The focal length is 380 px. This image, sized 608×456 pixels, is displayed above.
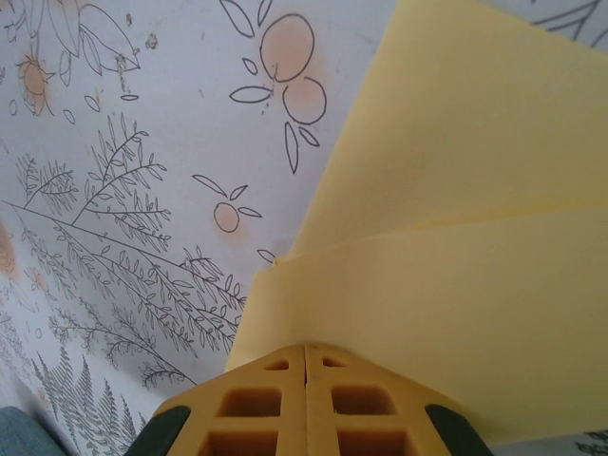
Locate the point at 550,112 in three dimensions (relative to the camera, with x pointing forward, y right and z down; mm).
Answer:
(50, 33, -15)

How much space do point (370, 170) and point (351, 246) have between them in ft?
0.05

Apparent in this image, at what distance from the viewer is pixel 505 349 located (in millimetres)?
60

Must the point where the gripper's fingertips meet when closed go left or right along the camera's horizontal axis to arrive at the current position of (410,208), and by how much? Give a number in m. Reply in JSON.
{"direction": "right", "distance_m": 0.018}

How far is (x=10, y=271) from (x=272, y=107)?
20.5cm

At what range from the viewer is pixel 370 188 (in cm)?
6.8

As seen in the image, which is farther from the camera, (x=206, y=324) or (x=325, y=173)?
(x=206, y=324)

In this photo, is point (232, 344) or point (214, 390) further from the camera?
point (232, 344)

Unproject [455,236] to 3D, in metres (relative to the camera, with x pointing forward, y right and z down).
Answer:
(0.061, 0.025, 0.001)

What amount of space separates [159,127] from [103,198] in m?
0.04

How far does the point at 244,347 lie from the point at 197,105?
0.213ft

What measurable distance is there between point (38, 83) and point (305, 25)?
0.11 meters

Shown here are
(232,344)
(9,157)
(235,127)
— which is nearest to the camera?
(235,127)

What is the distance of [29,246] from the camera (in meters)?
0.17

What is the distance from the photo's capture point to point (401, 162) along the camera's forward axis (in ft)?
0.21

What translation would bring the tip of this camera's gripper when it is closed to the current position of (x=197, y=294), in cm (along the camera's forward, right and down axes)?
(1.8, -3.3, -1.4)

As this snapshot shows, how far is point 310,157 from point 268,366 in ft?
0.15

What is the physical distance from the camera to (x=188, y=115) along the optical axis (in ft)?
0.29

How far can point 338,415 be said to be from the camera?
61mm

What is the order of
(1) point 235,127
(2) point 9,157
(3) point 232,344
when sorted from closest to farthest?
(1) point 235,127 → (3) point 232,344 → (2) point 9,157

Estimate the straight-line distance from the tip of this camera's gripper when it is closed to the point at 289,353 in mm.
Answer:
11

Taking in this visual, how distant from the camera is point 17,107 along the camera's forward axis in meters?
0.14

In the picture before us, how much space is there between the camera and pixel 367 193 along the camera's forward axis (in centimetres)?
6.9

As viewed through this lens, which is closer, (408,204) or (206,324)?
(408,204)

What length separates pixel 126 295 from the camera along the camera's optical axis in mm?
137

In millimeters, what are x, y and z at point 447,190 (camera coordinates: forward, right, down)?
(60, 23, -6)

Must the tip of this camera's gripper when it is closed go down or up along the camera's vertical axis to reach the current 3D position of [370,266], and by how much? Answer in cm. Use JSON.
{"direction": "up", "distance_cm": 2.7}
